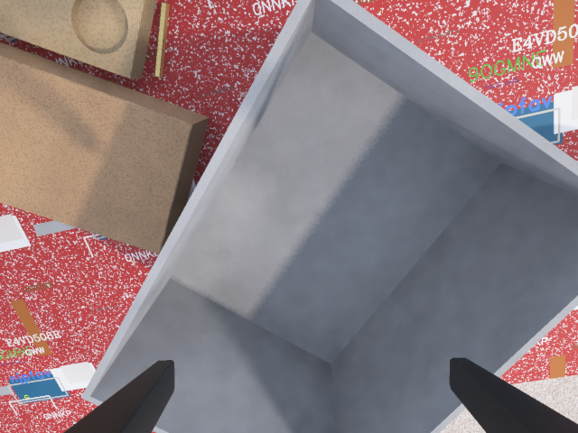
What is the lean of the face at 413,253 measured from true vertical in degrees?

90 degrees

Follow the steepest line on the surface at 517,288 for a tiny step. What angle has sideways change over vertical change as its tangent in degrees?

0 degrees

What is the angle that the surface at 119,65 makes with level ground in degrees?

0 degrees

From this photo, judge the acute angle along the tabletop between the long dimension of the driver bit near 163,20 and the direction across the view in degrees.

77 degrees

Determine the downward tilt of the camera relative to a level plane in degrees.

69 degrees

